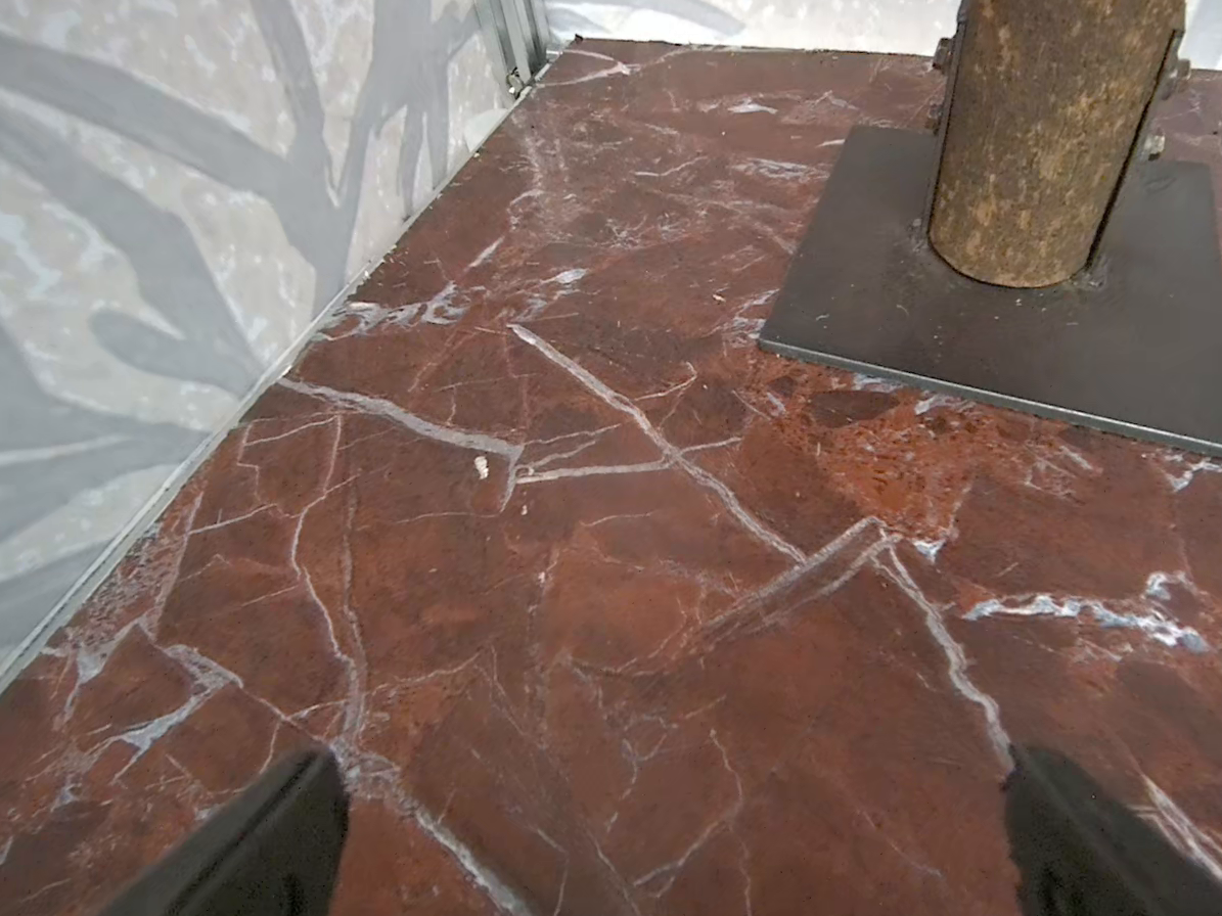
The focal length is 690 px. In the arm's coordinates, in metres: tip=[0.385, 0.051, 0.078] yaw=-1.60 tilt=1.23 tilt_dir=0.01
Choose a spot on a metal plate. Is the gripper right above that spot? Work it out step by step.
Metal plate: pixel (1006, 359)
Spot straight below the gripper: (700, 892)
Offset right in the image ≈ 0.105 m
Offset up in the image ≈ 0.134 m
Image right, in the arm's axes = (cos(yaw), sin(yaw)) = (cos(-1.60), sin(-1.60)) = (-0.029, -1.000)
Image up, in the arm's axes = (-sin(yaw), cos(yaw)) = (1.000, -0.029)
Move = offset right × image right + offset up × image up = 0.105 × (-0.029, -1.000) + 0.134 × (1.000, -0.029) = (0.131, -0.109) m
New position = tip + move = (0.385, 0.051) + (0.131, -0.109) = (0.516, -0.058) m
Length of the move = √(0.131² + (-0.109)²) = 0.170 m
Lined up (within 0.02 m)? 0.170 ≥ 0.02, so no
